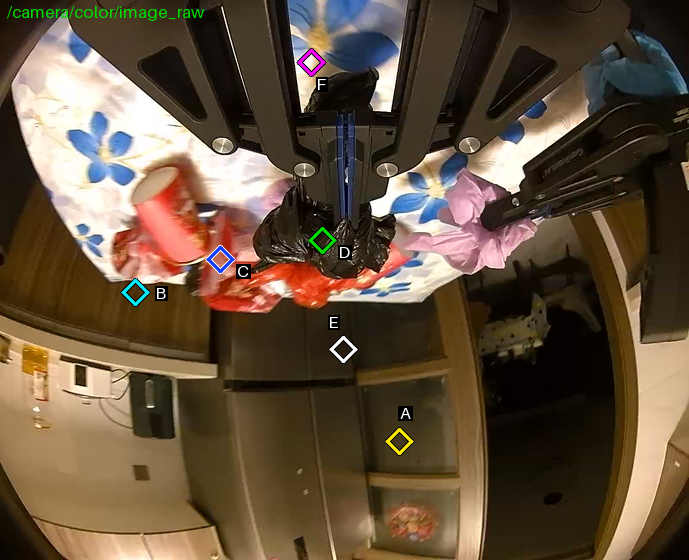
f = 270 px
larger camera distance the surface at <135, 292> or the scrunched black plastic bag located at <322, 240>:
the surface at <135, 292>
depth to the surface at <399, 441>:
1.178 m
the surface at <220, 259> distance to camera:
0.231 m
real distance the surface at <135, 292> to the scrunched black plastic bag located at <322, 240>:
0.896 m
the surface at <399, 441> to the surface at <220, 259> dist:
1.325 m
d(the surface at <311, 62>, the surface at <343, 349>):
1.267 m
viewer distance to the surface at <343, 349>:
1.305 m
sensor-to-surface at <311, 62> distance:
0.132 m
